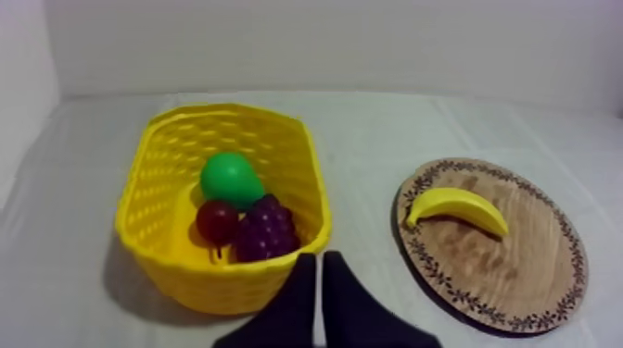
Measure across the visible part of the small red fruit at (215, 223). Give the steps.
Actual size ≈ 4.9 cm
Edges: (208, 244), (224, 202)
Size in pixels = sqrt((224 - 208)^2 + (244 - 202)^2) = 45 px
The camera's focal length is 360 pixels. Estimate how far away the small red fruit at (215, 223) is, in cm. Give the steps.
Depth = focal length * actual size / size in pixels = 360 * 4.9 / 45 = 39.2 cm
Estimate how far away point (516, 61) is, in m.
0.679
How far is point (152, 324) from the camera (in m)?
0.314
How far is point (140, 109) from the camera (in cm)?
60.6
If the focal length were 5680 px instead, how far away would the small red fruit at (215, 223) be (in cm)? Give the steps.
Depth = focal length * actual size / size in pixels = 5680 * 4.9 / 45 = 618.5 cm
